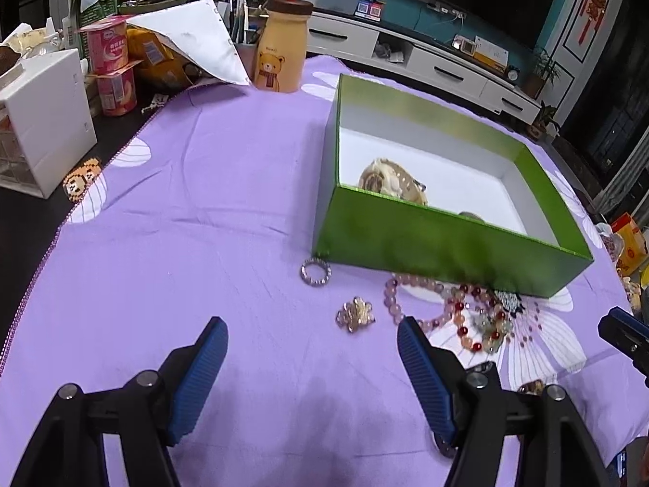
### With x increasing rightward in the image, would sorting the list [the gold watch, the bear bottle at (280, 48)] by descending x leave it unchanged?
Yes.

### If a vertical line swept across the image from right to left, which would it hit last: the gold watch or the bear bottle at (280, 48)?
The bear bottle.

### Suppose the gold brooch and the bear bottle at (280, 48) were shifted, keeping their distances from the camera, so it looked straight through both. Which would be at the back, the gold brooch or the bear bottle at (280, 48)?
The bear bottle.

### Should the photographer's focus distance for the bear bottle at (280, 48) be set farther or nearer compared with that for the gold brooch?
Farther.

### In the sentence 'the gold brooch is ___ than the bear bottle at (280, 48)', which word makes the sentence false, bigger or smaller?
Bigger.

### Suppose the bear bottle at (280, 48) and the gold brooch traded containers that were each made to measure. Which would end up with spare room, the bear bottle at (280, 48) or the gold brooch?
The gold brooch.

